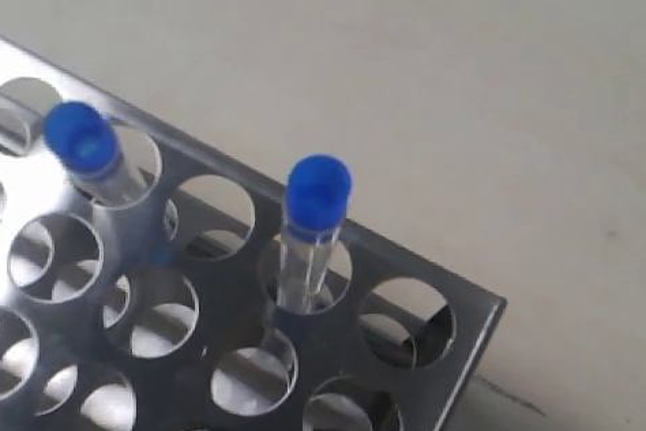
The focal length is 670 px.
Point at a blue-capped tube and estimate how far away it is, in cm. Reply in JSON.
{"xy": [318, 183], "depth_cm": 12.1}
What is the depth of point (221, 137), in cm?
25.9
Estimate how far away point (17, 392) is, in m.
0.146
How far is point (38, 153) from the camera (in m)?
0.161
